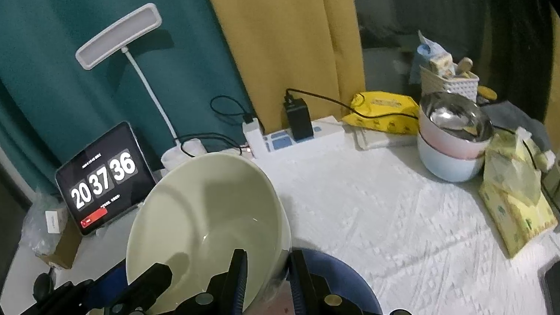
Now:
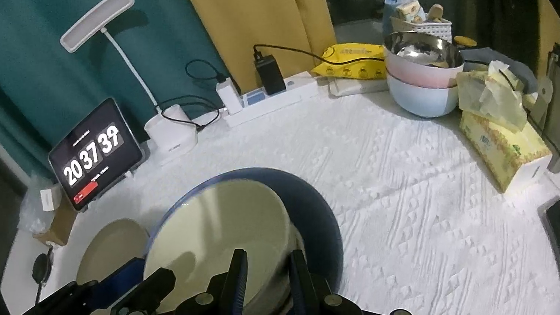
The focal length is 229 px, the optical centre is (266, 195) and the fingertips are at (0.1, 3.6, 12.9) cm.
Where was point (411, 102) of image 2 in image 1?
[438, 167]
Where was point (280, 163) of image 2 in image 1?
[309, 221]
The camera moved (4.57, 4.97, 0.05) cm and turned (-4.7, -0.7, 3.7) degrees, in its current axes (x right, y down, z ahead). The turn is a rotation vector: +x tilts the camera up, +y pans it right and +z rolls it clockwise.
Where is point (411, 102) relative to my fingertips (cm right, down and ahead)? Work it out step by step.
In image 1: (438, 167)
Lens distortion: too large to triangulate
Depth ≈ 23.8 cm
Right of the camera ≈ 18.9 cm
Down from the camera ≈ -12.1 cm
From the fingertips = (right, down, depth) - fingertips = (18.9, -12.1, 23.8) - (0.1, 3.6, 12.9) = (18.8, -15.7, 10.9) cm
Would the fingertips close on that exact spot? no
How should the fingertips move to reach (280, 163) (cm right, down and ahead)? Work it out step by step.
In image 1: (309, 221)
Lens distortion: small
Corrected for the turn = (309, 221) rotated by (4.7, 0.7, -3.7) degrees = (313, 199)
Shift in y = 199 - 163 = 36 px
Pixels from centre = 199 - 195 = 4 px
Depth = (focal length * move down - pixels from centre * move ahead) / shift = (229 * 4.97 - 4 * 0.05) / 36 = (1138.13 - 0.2) / 36 = 1137.93 / 36 = 31.6 cm
Right of the camera ≈ 1.8 cm
Down from the camera ≈ -4.5 cm
From the fingertips = (right, down, depth) - fingertips = (1.8, -4.5, 31.6) - (0.1, 3.6, 12.9) = (1.7, -8.1, 18.7) cm
Would the fingertips close on that exact spot? no
